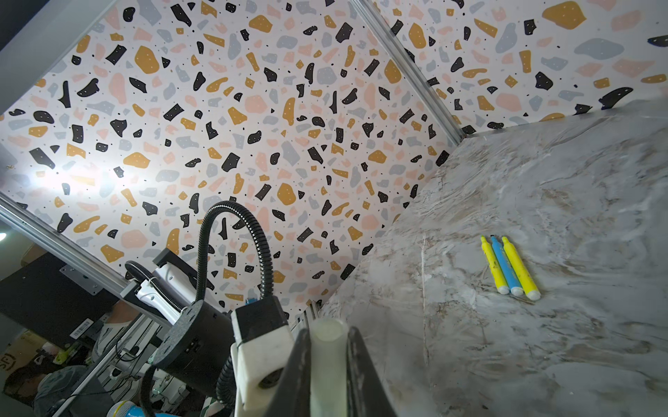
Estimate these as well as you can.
From the viewpoint of this shot, is the spot at column 486, row 301 under 200 millimetres away? Answer yes or no.
no
Is the spot at column 130, row 286 more distant from the camera than 200 millimetres? Answer yes or no.
yes
distance the translucent pen cap at pixel column 328, row 364 and the spot at column 426, row 278
Tell me briefly.
My estimate is 471 millimetres.
Tell me how far it is between the yellow pen at pixel column 521, row 270 and the spot at column 277, row 171. Tell me briefly.
Straight line: 617 millimetres.
How far from the camera would you say the yellow pen at pixel column 521, row 270 is? Tell me briefly.
Somewhere near 350 millimetres.
Looking at this photo, is the spot at column 419, row 152 farther from the camera than the translucent pen cap at pixel column 328, row 364? Answer yes or no.
yes
In terms of depth, which comes first from the camera: the spot at column 277, row 171 or the spot at column 426, row 278? Tell me briefly.
It's the spot at column 426, row 278.
the camera and the spot at column 176, row 130 more than 2000 millimetres apart? Answer yes or no.
no
